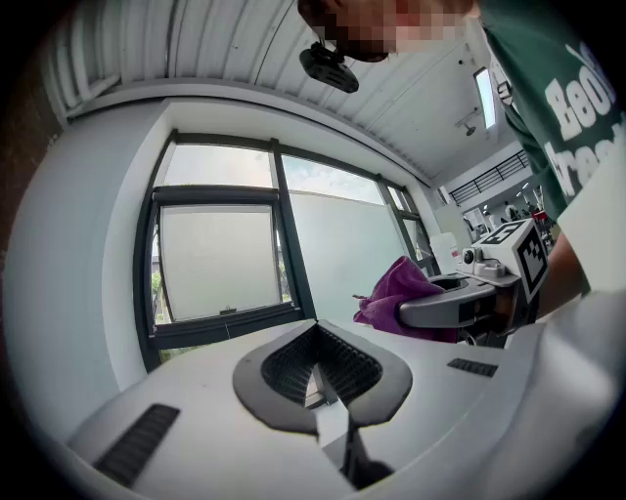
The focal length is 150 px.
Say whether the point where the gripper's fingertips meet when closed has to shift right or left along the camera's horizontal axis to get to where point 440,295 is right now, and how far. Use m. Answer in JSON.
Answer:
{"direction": "right", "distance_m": 0.117}

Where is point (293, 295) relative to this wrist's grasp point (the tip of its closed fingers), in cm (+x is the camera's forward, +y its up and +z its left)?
(73.0, -22.5, 12.8)

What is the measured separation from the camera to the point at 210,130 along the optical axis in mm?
883

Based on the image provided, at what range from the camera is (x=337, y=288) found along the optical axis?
1.112m

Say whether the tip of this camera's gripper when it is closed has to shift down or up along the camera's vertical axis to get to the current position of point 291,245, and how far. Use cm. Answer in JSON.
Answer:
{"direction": "up", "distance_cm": 6.9}

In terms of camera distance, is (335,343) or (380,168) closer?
(335,343)

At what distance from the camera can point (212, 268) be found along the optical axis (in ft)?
2.661

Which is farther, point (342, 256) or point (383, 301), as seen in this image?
point (342, 256)

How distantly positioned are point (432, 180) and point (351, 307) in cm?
343.0

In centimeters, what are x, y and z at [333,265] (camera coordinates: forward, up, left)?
(114.9, -13.4, -14.6)

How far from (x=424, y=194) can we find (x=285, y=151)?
2492 millimetres

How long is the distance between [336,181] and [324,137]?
1.577ft

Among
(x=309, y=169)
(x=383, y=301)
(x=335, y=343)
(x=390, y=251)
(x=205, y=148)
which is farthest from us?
(x=390, y=251)

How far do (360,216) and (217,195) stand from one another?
51.27 inches

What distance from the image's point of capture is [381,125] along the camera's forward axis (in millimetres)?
1439

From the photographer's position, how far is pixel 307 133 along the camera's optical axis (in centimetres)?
120.6

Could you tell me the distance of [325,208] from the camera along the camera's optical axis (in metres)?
1.285

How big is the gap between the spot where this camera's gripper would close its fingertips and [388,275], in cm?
8.9

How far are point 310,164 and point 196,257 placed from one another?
51.93 inches

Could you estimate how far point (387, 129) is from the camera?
150.2 centimetres

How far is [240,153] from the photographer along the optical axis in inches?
41.76

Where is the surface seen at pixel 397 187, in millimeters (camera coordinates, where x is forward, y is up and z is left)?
(2322, 1090, -1475)

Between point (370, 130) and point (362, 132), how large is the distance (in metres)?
0.215

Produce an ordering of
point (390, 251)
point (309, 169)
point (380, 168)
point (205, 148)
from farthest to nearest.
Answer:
1. point (380, 168)
2. point (390, 251)
3. point (309, 169)
4. point (205, 148)

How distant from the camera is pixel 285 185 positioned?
104.3 centimetres

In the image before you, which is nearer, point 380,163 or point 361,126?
point 361,126

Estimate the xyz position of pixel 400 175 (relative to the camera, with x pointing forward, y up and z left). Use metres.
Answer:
(2.128, 1.223, -1.438)
